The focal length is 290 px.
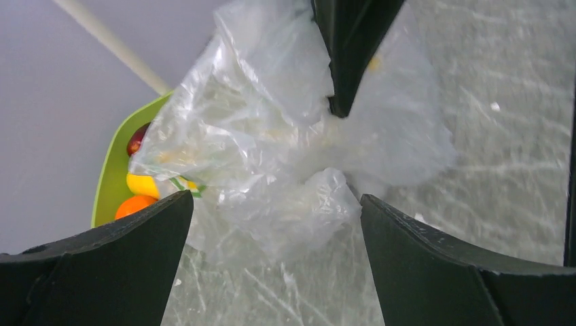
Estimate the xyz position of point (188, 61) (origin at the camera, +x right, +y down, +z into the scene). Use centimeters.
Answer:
(-24.3, -25.4, 71.7)

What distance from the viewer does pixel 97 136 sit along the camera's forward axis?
57.0cm

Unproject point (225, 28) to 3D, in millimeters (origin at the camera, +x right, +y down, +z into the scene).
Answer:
(-28, -61, 131)

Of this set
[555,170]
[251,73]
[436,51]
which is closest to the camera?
[251,73]

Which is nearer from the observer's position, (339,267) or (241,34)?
(241,34)

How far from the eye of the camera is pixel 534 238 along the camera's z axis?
0.954ft

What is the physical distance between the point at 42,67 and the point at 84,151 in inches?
6.11

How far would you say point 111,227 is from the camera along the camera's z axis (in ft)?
0.31

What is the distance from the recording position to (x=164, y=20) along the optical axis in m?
0.65

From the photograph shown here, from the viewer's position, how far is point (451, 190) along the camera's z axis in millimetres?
344

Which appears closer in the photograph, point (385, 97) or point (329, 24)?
point (329, 24)

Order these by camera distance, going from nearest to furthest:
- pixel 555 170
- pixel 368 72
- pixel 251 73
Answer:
1. pixel 251 73
2. pixel 368 72
3. pixel 555 170

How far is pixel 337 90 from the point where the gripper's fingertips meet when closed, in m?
0.07

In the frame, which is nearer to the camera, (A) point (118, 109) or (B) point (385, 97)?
(B) point (385, 97)

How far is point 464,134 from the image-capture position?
0.37 metres

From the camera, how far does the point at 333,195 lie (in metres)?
0.15

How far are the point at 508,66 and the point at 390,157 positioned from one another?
30.6cm

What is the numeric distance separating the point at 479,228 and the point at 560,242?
0.218ft

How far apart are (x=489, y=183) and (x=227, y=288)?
14.00 inches

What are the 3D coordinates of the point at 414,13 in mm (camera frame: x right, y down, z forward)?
(216, -256, 491)

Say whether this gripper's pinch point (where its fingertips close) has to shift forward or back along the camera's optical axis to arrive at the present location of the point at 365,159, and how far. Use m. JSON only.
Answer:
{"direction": "forward", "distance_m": 0.051}

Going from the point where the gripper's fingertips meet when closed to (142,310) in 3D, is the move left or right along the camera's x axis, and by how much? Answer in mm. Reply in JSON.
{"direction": "left", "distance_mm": 44}

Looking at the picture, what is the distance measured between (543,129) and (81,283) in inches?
17.22

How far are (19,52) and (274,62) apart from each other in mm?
542

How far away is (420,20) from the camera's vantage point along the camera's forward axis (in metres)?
0.48

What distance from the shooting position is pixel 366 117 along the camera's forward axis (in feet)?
0.61

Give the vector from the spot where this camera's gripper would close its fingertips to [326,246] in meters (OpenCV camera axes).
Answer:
(0.056, 0.088, 0.226)
